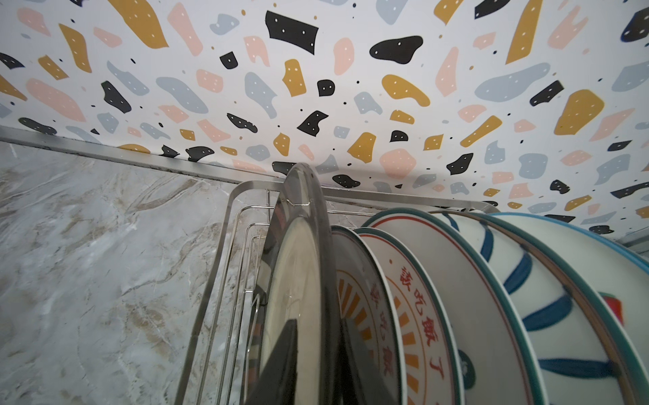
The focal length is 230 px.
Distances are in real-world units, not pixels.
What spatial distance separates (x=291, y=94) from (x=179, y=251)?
0.23 meters

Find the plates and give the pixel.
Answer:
[438,316]

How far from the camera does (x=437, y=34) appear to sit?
0.22 metres

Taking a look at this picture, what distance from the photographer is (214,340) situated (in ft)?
0.82

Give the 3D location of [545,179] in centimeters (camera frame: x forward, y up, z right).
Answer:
(35.5, 3.2, 35.4)

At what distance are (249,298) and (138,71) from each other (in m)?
0.29

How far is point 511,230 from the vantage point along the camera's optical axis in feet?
0.49

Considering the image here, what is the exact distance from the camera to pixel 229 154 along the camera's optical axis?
374 mm

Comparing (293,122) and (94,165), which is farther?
(94,165)

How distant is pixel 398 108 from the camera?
0.29 meters

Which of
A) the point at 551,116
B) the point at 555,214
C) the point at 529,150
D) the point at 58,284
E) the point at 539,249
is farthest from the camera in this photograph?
the point at 555,214

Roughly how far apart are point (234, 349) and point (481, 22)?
1.298 feet

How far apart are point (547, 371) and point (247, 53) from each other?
33.9 cm

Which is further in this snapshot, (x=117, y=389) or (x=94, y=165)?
(x=94, y=165)

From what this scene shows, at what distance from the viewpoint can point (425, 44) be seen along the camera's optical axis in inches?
9.10

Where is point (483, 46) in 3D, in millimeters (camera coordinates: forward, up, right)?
(227, 146, 165)

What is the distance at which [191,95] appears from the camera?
0.30 m

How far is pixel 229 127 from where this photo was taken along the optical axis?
1.089ft
